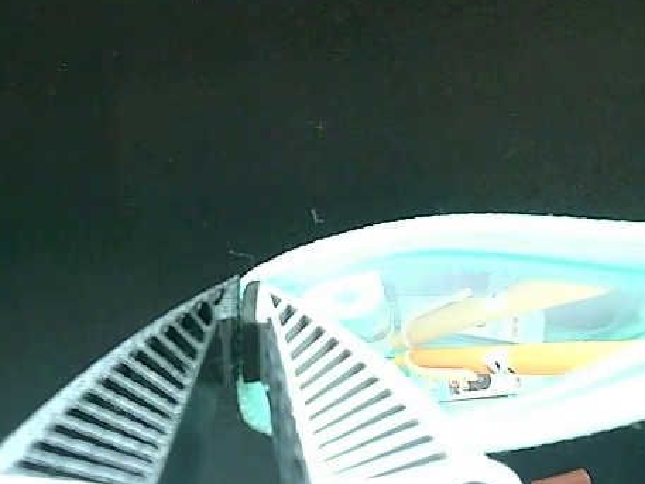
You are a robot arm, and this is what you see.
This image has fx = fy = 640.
1. I'd like to know how much farther the point at (294,107) is than the point at (472,328) from where the camera is. No need to be exact. Spell it out.
Nine centimetres.
2. Is the gap between the camera and the point at (555,16) smaller than 10 centimetres? Write 1 for yes and 0 for no.
0
3. I'm checking: the point at (532,14) further than 10 centimetres from the camera? Write 1 for yes and 0 for no.
1
4. At what distance from the camera does the point at (599,43) appear? No need to be exact. Spell it out.
Twenty-seven centimetres.
5. Estimate how far from the lens the point at (6,226) is. No need to be exact. Spell it out.
Twenty-seven centimetres.
